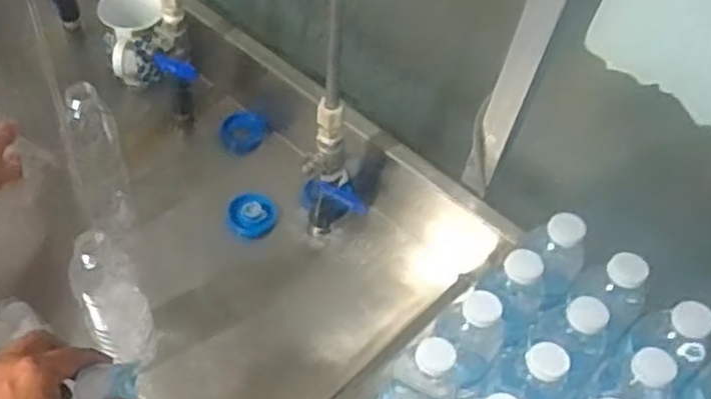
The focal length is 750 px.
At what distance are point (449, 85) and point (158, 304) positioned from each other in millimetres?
419

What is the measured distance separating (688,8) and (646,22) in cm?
3.2

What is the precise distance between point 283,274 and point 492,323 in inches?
11.69

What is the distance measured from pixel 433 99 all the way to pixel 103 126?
0.39 m

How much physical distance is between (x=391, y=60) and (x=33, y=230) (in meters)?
0.48

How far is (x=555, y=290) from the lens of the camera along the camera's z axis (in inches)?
30.51

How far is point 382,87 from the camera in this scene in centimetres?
96.8

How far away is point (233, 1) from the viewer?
1084mm

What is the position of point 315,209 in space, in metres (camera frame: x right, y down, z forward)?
(-0.050, 0.013, 0.880)

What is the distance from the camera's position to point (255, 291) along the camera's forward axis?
85.5 cm

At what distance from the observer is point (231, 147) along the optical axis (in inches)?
39.66

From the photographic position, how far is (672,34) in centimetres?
63.2

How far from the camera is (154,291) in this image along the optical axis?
0.84m

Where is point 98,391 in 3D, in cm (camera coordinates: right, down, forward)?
(-18.8, 14.1, 51.6)

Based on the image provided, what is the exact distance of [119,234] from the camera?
34.72 inches

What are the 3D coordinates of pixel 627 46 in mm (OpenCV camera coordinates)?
(212, -121, 660)

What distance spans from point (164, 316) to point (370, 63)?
1.325ft

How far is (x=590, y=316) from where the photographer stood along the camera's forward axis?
0.69m
